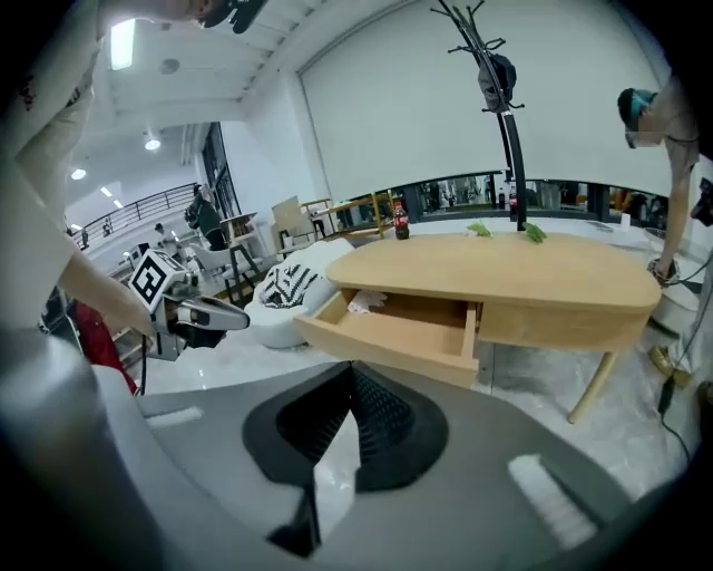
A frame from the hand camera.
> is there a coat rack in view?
Yes, a dark coat rack stands behind the table.
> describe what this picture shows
A fisheye view from a gripper holding something white, facing a light wood table with an open drawer, with a cushioned seat, a coat rack and people around the room.
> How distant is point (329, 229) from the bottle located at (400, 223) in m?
1.11 m
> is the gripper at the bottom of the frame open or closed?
Mostly closed, on something white
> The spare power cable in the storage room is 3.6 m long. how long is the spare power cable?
3.6 m
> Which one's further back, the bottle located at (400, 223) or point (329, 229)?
point (329, 229)
